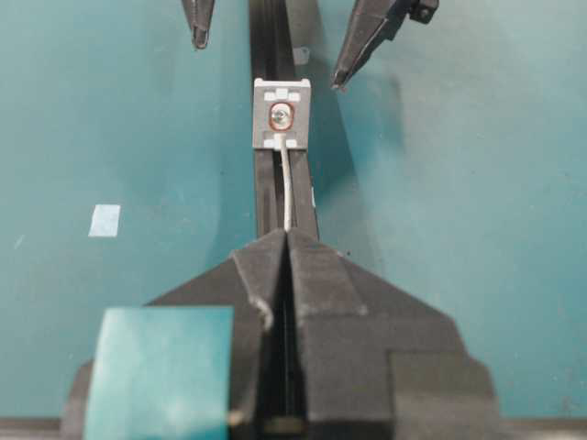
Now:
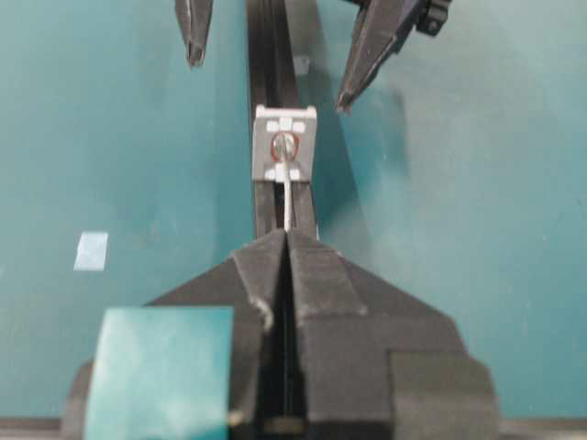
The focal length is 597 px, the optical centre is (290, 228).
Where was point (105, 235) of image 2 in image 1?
[117, 206]
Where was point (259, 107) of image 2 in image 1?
[257, 80]
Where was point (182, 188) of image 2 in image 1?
[188, 165]
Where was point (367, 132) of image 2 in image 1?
[364, 114]
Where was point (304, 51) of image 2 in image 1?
[304, 43]
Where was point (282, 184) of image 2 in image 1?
[279, 152]
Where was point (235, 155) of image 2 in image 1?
[238, 135]
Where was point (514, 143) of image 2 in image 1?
[505, 123]
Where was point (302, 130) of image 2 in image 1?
[297, 100]
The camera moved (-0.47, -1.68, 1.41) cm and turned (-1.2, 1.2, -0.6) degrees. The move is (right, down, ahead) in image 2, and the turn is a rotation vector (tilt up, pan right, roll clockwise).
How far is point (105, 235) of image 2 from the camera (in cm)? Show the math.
In image 1: (117, 206)
Lens distortion: small
Without the rotation = (117, 206) rotated by (1.2, -1.2, 0.6) degrees = (103, 191)
Parallax in y = 191 - 235 = -44 px
Pixels from centre = 191 - 228 = -37 px
Depth = (focal length * move down - pixels from centre * move ahead) / parallax = (597 * (-1.68) - (-37) * 1.41) / (-44) = (-1002.96 - (-52.17)) / (-44) = -950.79 / (-44) = 21.6 cm
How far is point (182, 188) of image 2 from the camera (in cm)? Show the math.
In image 1: (188, 165)
Lens distortion: small
Without the rotation = (188, 165) rotated by (1.2, -1.2, 0.6) degrees = (176, 151)
Parallax in y = 151 - 188 = -37 px
Pixels from centre = 151 - 228 = -77 px
Depth = (focal length * move down - pixels from centre * move ahead) / parallax = (597 * (-1.68) - (-77) * 1.41) / (-37) = (-1002.96 - (-108.57)) / (-37) = -894.39 / (-37) = 24.2 cm
